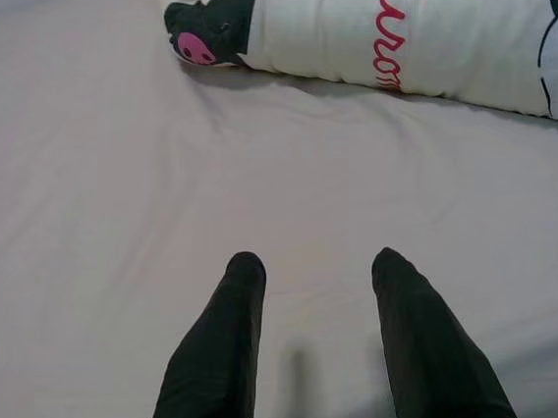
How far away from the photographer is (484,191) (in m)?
0.249

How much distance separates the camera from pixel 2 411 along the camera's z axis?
0.750 feet

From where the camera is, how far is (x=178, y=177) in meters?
0.322

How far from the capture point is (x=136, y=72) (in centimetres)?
45.4

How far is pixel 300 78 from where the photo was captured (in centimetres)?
36.8

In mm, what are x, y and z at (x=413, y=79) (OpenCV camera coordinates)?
(101, -97, 298)

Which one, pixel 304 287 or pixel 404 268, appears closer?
pixel 404 268

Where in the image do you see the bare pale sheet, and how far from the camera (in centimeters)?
(120, 165), 34.8 centimeters

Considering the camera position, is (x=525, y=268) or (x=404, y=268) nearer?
(x=404, y=268)

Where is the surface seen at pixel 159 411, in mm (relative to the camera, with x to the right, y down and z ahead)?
(-19, 32, 65)

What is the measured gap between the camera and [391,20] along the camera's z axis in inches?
10.74

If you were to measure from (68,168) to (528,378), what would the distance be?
0.376m

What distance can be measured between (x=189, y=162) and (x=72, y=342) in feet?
0.508

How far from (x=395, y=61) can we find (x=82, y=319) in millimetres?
277

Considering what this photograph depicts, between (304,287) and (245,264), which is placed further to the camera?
(304,287)

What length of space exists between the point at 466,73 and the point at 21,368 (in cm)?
34.1

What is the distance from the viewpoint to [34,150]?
0.396m

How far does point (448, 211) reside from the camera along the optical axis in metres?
0.246
